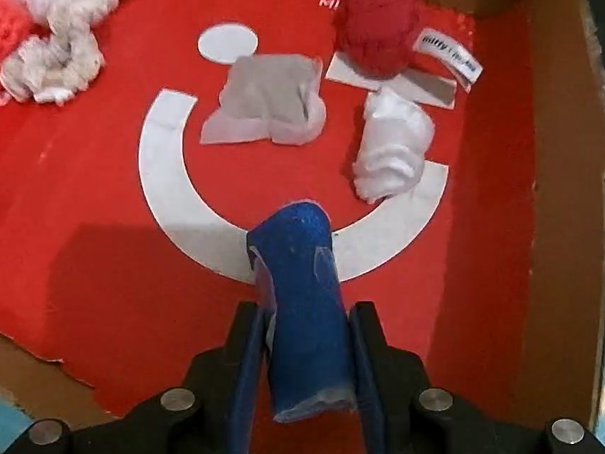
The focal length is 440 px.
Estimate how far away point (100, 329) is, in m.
0.14
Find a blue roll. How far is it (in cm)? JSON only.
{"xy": [292, 245], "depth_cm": 12.9}
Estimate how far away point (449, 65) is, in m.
0.18
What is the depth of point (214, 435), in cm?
7.1
